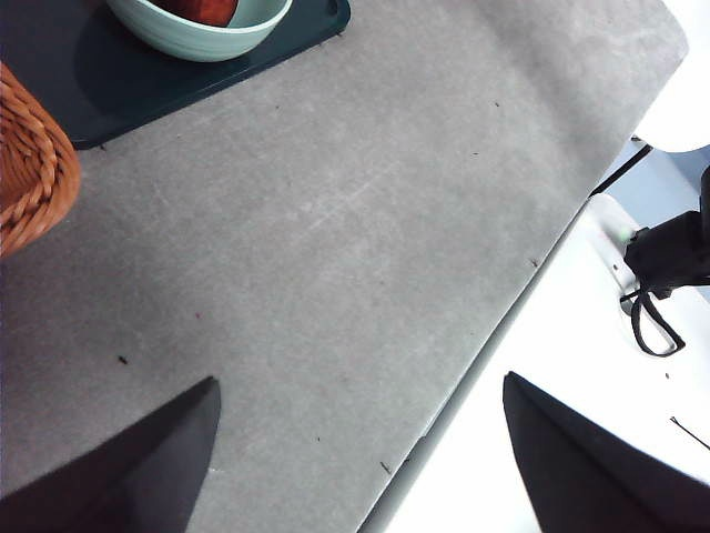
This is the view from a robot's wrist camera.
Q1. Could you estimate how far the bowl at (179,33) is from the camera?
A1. 29.3 centimeters

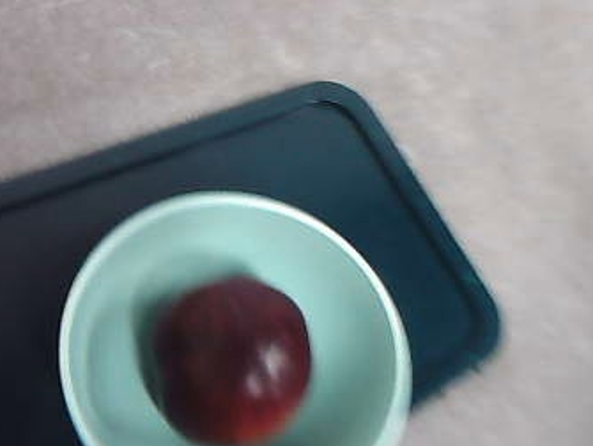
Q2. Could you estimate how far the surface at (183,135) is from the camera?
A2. 38.1 centimeters

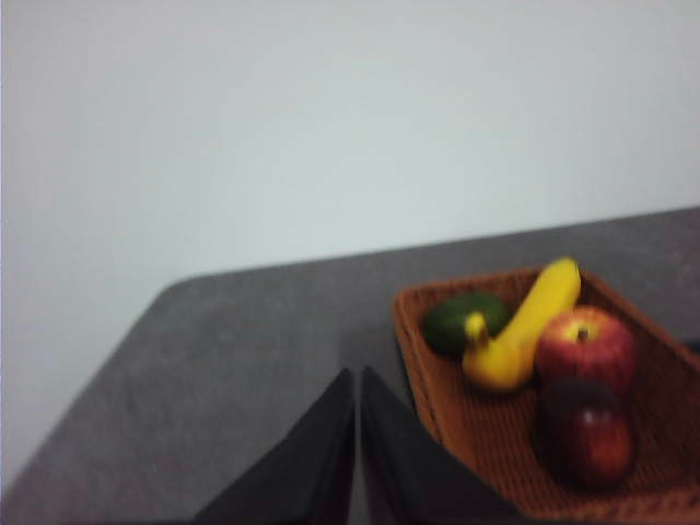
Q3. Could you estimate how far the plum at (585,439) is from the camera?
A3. 29.3 centimeters

